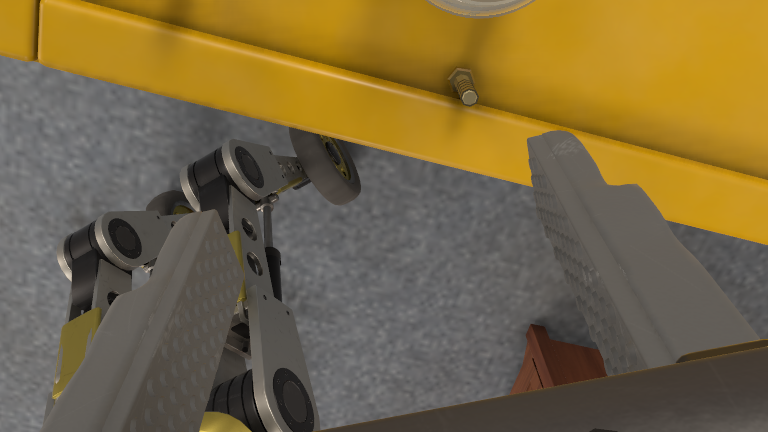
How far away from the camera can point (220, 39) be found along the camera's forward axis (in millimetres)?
313

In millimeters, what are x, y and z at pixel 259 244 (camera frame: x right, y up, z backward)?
(-176, -40, -921)

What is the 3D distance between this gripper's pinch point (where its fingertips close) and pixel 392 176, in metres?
1.338

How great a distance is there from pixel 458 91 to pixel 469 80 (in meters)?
0.011

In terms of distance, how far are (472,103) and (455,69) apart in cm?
3.2

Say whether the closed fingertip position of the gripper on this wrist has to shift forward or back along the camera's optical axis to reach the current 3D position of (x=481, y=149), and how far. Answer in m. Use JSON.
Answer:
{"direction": "forward", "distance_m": 0.182}

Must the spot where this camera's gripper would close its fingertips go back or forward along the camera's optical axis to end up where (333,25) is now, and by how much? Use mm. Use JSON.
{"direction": "forward", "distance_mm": 167}

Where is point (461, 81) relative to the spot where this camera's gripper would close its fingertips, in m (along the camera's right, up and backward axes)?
(0.039, 0.063, -0.162)

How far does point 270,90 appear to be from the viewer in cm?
32.0

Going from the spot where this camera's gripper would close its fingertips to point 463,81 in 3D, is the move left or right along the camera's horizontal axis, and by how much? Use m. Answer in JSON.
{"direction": "right", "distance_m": 0.040}

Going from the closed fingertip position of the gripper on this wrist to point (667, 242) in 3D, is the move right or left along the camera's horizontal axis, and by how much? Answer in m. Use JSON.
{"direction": "right", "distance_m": 0.045}

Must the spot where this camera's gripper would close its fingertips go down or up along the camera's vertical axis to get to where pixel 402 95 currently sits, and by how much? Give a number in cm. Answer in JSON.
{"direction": "up", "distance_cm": 5.8}

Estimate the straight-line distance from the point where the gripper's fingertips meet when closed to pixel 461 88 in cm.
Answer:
16.8

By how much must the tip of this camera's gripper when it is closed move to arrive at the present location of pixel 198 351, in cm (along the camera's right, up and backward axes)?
(-3.4, -2.7, 2.9)

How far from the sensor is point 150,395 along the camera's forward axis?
0.104m

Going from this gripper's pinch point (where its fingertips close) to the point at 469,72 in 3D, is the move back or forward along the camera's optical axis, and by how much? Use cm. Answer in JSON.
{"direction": "forward", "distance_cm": 17.3}

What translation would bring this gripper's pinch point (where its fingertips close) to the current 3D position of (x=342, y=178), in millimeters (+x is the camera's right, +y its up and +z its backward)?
(-80, 72, -1124)

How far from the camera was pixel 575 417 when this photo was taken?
61mm

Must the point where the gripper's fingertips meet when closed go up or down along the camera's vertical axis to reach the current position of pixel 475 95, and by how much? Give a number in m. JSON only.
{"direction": "up", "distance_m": 0.054}
